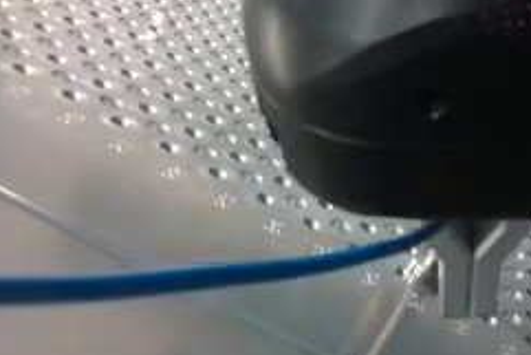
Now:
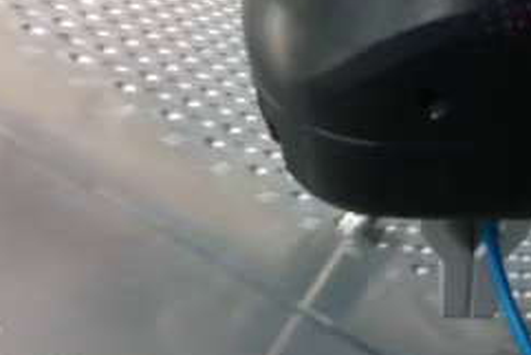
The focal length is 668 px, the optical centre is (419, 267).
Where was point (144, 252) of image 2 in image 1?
[191, 332]
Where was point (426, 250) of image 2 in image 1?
[495, 295]
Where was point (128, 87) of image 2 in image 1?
[174, 146]
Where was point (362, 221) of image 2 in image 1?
[423, 270]
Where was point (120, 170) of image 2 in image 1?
[165, 240]
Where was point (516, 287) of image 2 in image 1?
out of view
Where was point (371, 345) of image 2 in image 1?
out of view
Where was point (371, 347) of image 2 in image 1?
out of view
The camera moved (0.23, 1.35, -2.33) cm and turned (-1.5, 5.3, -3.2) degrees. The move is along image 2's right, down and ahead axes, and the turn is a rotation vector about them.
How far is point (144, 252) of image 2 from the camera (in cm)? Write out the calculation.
Match in image 1: (191, 332)
Lens distortion: small
Corrected for the turn = (191, 332) rotated by (1.5, -5.3, 3.2) degrees = (117, 301)
Parallax in y = 301 - 252 = 49 px
Pixels from centre = 301 - 267 = 34 px
Depth = (focal length * move down - pixels from centre * move ahead) / parallax = (668 * 1.35 - 34 * (-2.33)) / 49 = (901.8 - (-79.22)) / 49 = 981.02 / 49 = 20.0 cm
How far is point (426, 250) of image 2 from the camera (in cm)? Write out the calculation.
Match in image 1: (495, 295)
Lens distortion: small
Corrected for the turn = (495, 295) rotated by (1.5, -5.3, 3.2) degrees = (432, 280)
Parallax in y = 280 - 250 = 30 px
Pixels from centre = 280 - 267 = 13 px
Depth = (focal length * move down - pixels from centre * move ahead) / parallax = (668 * 1.35 - 13 * (-2.33)) / 30 = (901.8 - (-30.29)) / 30 = 932.09 / 30 = 31.1 cm
